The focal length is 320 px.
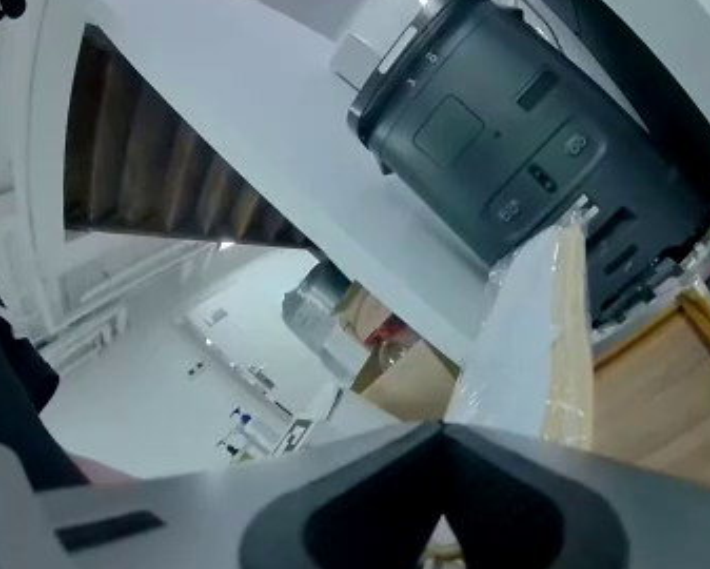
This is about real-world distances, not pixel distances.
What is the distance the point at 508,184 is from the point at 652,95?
540 mm

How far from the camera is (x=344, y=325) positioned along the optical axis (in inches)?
59.62

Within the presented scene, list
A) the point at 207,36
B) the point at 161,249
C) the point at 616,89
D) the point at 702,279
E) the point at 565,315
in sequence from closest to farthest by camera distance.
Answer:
the point at 565,315
the point at 702,279
the point at 616,89
the point at 207,36
the point at 161,249

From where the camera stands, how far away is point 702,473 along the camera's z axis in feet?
0.443

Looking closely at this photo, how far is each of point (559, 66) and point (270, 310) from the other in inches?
120.20

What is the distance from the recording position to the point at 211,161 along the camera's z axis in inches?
78.13

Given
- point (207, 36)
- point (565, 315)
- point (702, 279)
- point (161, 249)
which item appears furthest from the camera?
point (161, 249)

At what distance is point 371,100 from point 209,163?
163.6 cm

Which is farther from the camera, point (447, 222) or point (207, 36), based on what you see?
point (207, 36)

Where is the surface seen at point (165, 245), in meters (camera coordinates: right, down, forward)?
(-1.604, -0.307, 2.654)

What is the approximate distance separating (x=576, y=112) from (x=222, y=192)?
2.051m

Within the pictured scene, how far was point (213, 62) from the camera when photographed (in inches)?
43.24

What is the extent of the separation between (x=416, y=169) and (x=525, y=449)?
0.802 meters

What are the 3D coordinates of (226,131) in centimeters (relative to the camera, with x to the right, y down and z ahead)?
(-37.6, -41.4, 85.9)

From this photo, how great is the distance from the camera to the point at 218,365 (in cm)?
285.1

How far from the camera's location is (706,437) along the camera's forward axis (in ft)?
0.483

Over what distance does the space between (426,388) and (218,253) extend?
9.754ft

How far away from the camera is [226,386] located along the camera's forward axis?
9.064ft

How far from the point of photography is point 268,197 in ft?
2.839

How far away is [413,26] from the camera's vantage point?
0.589 meters

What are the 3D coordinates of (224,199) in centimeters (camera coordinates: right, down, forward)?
(-88.9, -55.4, 214.5)

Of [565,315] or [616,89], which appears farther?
[616,89]

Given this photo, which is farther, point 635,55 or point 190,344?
point 190,344
